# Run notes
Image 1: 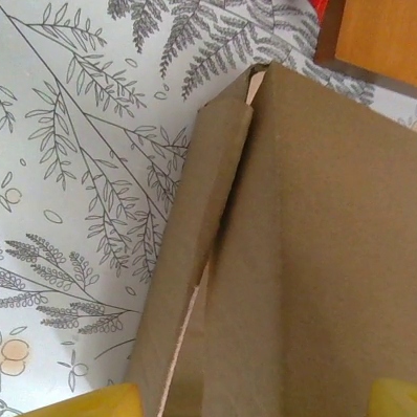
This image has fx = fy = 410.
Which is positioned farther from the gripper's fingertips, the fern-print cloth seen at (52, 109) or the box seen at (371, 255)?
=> fern-print cloth
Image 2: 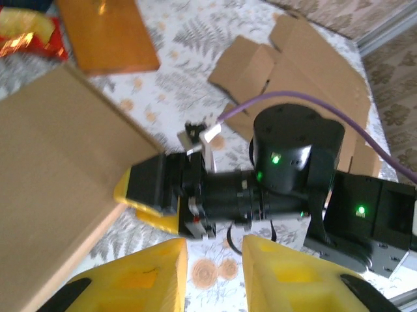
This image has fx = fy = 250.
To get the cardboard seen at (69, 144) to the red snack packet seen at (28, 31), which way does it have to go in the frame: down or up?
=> up
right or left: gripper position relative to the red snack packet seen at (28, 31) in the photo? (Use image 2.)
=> right
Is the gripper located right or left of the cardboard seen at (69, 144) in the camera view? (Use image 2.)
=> right
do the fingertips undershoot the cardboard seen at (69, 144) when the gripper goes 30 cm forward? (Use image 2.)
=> no
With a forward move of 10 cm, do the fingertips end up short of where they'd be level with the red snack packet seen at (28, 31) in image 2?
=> yes
